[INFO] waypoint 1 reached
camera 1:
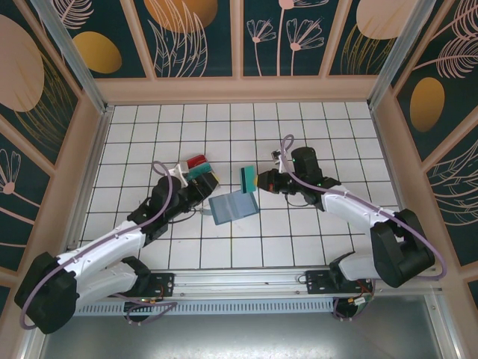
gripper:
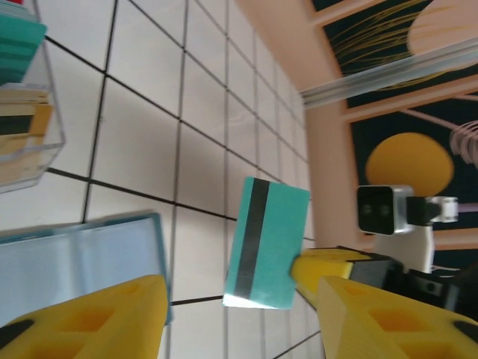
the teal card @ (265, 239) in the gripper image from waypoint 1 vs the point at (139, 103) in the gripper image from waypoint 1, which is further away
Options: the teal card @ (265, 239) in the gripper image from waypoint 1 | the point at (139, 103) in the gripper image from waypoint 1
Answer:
the point at (139, 103) in the gripper image from waypoint 1
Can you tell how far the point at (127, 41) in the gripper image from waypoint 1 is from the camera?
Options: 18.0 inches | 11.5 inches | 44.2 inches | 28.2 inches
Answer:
11.5 inches
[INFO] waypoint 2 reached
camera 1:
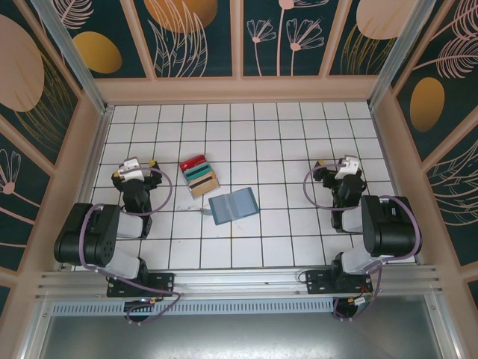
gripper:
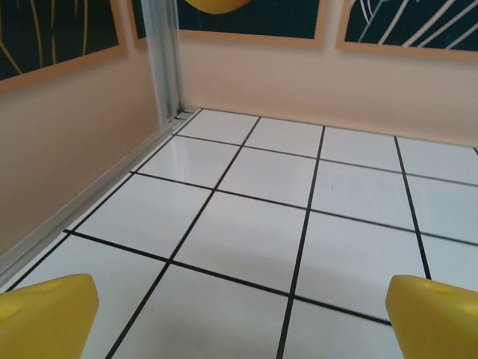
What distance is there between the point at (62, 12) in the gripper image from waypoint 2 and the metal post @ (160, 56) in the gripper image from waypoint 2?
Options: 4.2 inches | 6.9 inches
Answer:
6.9 inches
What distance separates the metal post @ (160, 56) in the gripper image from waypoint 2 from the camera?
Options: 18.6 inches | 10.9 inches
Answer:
18.6 inches
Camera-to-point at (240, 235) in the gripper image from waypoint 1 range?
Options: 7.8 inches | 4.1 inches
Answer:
7.8 inches
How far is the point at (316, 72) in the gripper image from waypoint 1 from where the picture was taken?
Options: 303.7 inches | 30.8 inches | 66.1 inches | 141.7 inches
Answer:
30.8 inches
